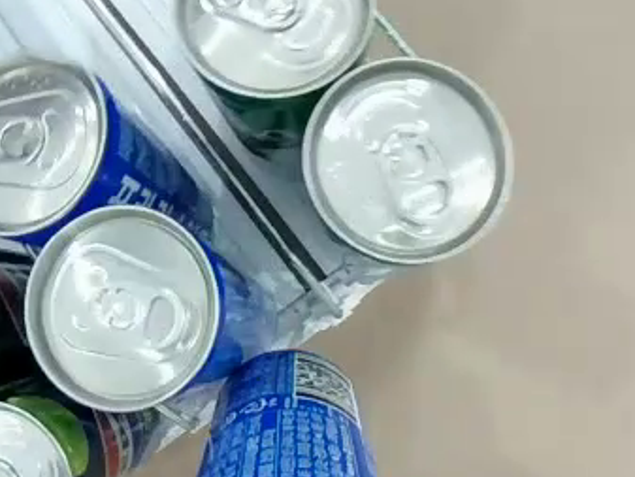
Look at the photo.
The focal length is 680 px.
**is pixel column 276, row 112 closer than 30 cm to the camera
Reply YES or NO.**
YES

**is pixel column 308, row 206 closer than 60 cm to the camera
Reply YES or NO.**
YES

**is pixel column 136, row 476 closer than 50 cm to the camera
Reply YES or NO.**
YES

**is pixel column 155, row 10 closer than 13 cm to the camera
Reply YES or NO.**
NO

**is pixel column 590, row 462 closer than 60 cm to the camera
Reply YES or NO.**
YES

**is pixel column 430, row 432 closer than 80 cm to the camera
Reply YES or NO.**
YES

